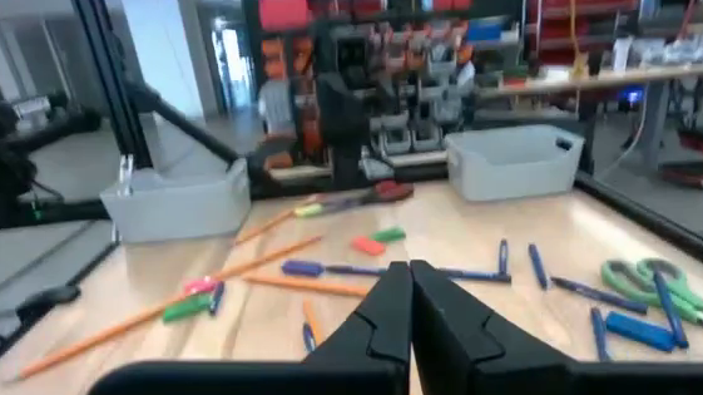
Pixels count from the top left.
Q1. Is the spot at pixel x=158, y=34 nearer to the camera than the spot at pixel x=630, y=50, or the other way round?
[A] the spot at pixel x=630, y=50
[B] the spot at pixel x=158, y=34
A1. A

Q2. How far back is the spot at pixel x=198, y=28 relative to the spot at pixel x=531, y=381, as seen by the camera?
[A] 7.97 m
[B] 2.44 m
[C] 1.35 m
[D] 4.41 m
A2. D

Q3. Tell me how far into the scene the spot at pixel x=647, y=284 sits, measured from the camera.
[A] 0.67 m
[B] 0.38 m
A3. B

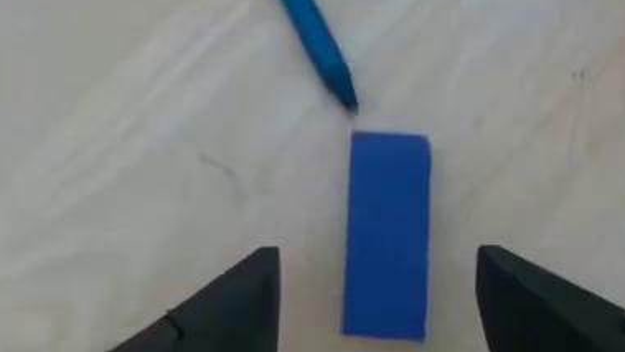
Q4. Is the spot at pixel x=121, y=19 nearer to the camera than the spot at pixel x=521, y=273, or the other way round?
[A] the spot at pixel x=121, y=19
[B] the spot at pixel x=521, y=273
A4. B

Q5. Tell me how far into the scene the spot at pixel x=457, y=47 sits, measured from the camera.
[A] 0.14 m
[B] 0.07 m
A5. A

